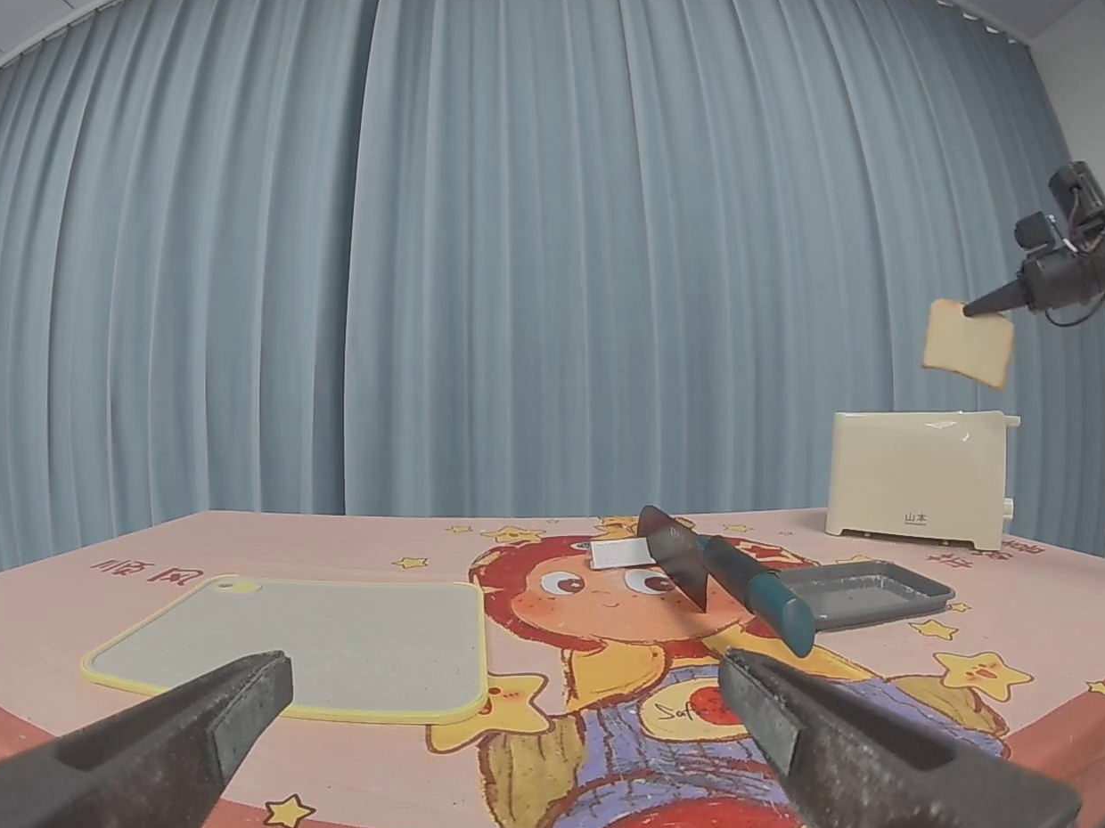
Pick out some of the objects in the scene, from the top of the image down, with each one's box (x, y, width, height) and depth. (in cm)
- knife with green handle: [638, 506, 177, 151]; 33.9 cm
- gray rectangular tray: [779, 561, 175, 71]; 30.7 cm
- white cutting board: [82, 575, 405, 149]; 27.1 cm

